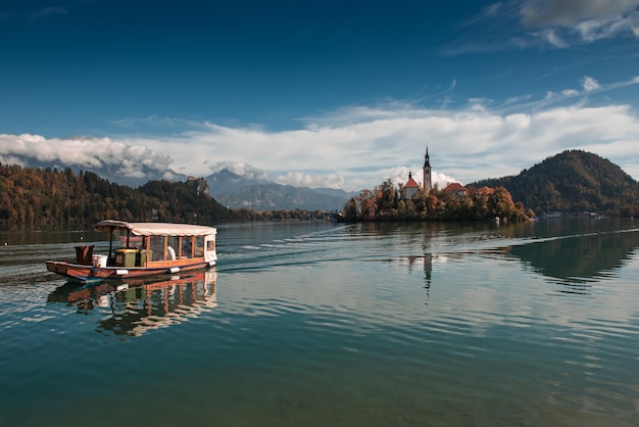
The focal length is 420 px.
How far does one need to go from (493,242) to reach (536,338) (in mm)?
61284

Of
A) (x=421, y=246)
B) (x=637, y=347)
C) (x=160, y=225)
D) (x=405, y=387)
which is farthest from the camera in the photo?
(x=421, y=246)

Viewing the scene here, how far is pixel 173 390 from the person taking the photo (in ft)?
45.2

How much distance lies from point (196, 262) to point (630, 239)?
263 feet

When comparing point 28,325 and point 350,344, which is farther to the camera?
point 28,325

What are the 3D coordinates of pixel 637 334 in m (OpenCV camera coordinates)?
(14.47, 5.50, 19.23)

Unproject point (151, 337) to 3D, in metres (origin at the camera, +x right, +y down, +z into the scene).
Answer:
(-7.88, 5.82, 19.84)

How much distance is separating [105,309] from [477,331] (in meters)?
21.8

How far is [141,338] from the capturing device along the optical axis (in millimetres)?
19734

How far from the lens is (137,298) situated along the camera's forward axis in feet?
95.9

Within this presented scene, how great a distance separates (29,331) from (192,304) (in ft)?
28.4

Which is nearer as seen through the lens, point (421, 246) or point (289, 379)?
point (289, 379)

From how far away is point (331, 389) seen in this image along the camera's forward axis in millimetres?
13602

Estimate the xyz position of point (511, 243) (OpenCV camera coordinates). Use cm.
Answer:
(3328, 521, 7312)

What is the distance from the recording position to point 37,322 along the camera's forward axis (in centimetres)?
2289

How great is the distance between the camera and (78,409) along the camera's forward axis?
12.7m

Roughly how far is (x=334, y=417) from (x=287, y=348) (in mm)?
6193

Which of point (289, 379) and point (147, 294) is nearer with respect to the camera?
point (289, 379)

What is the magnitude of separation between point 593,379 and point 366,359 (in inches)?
302

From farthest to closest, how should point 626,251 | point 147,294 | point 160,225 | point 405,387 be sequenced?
point 626,251
point 160,225
point 147,294
point 405,387

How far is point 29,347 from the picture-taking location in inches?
723

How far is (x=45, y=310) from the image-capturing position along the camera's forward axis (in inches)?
1019

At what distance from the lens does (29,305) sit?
2678cm
